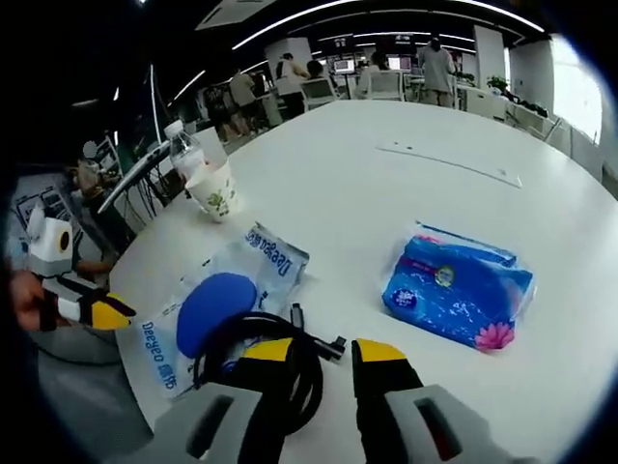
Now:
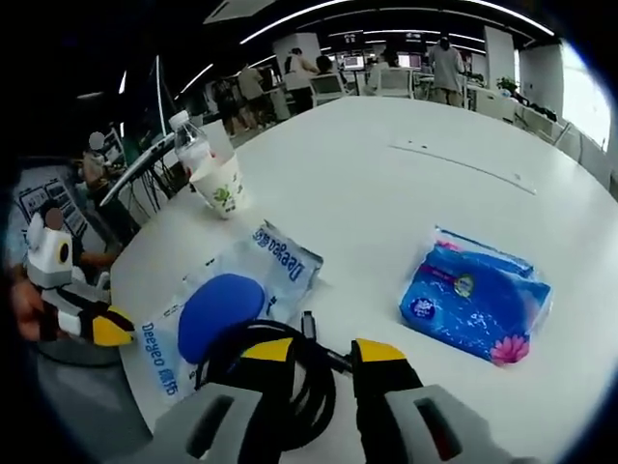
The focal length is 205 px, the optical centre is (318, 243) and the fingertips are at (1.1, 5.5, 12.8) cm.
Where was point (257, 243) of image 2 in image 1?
[249, 243]
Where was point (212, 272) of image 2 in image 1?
[208, 271]
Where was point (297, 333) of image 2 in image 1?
[288, 323]
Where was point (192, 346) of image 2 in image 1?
[190, 340]
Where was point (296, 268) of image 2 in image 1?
[285, 264]
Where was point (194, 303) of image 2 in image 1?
[191, 300]
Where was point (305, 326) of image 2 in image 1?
[294, 316]
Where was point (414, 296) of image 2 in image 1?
[396, 287]
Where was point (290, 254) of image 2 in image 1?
[280, 252]
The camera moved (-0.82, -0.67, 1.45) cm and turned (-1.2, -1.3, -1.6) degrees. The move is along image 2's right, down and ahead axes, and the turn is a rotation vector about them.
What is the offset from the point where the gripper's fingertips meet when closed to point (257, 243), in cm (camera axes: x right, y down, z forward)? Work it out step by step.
Same point in image 1: (249, 243)
Lens distortion: small
Without the rotation = (249, 243) rotated by (1.2, 1.3, 1.6) degrees = (254, 237)
Disparity in y = 237 - 243 = -6 px, too small to triangulate
Depth ≈ 21.8 cm
Right of the camera ≈ -6.7 cm
Down from the camera ≈ 0.0 cm
From the fingertips = (right, down, depth) - fingertips = (-6.7, 0.0, 21.8) - (1.1, 5.5, 12.8) = (-7.8, -5.5, 9.0) cm
Would closing now pinch that exact spot? no
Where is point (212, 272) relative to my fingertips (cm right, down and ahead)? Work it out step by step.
Same point in image 1: (208, 271)
Lens distortion: too large to triangulate
Depth ≈ 20.7 cm
Right of the camera ≈ -11.9 cm
Down from the camera ≈ 3.2 cm
From the fingertips = (right, down, depth) - fingertips = (-11.9, 3.2, 20.7) - (1.1, 5.5, 12.8) = (-13.0, -2.3, 7.9) cm
Would closing now pinch that exact spot? no
